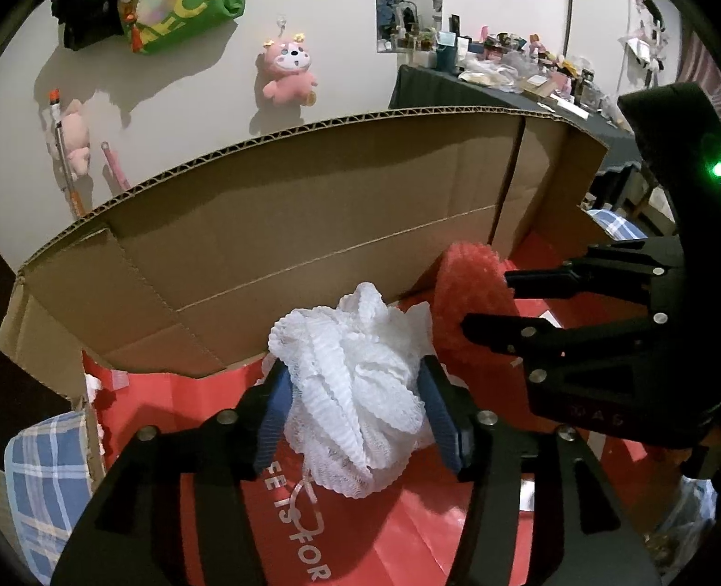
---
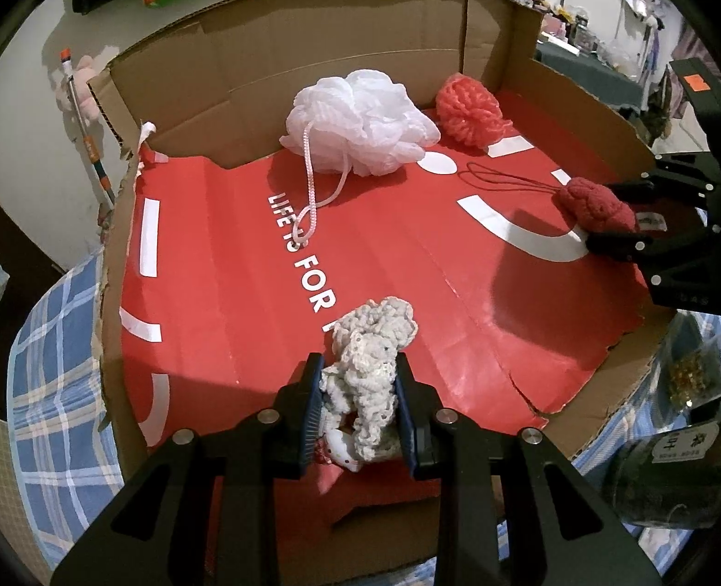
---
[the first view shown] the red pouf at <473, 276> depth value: 6.4 inches
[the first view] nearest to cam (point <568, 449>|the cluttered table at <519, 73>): point <568, 449>
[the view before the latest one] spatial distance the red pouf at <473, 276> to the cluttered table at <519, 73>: 39.5 inches
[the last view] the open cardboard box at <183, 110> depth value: 5.5 inches
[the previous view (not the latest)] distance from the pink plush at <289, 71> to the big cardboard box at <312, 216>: 31.9 inches
